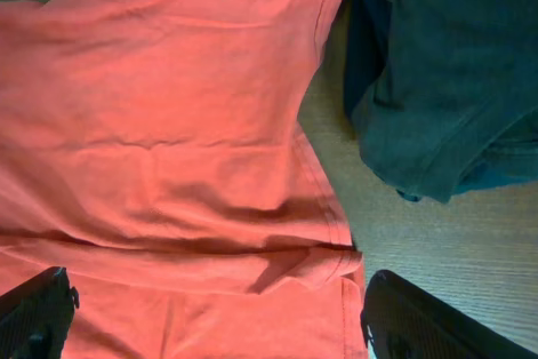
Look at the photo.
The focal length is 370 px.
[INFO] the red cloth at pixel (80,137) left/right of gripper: left
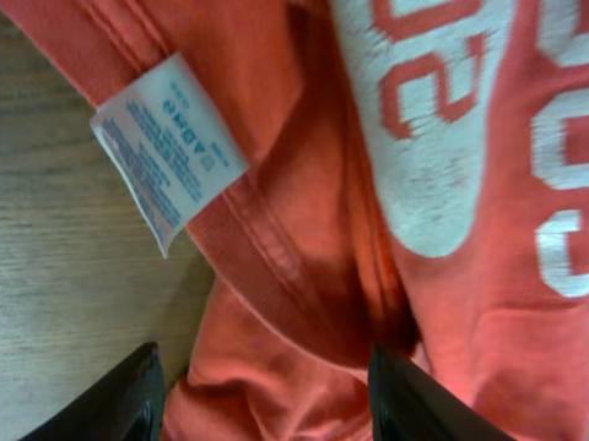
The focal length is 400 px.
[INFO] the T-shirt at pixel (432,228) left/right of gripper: right
